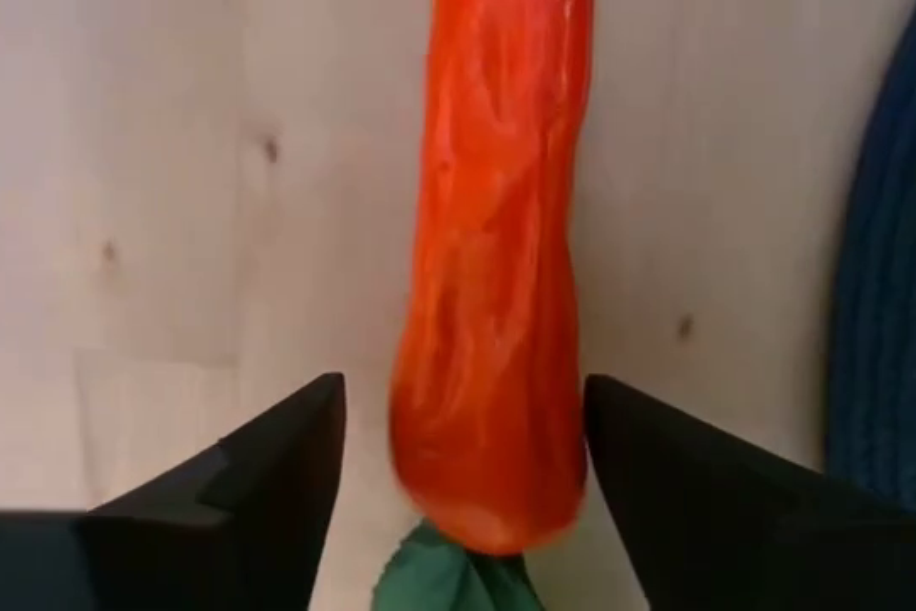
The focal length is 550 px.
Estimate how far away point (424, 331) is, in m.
0.093
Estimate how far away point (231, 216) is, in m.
0.129
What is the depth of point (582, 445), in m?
0.095
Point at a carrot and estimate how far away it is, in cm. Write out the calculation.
Position in the image: (496, 291)
Endpoints: (410, 299), (575, 313)
Size in pixels = sqrt((575 - 410)^2 + (313 - 299)^2) = 166 px
Physical size: about 2.8 cm
Depth = focal length * physical size / size in pixels = 550 * 2.8 / 166 = 9.3 cm
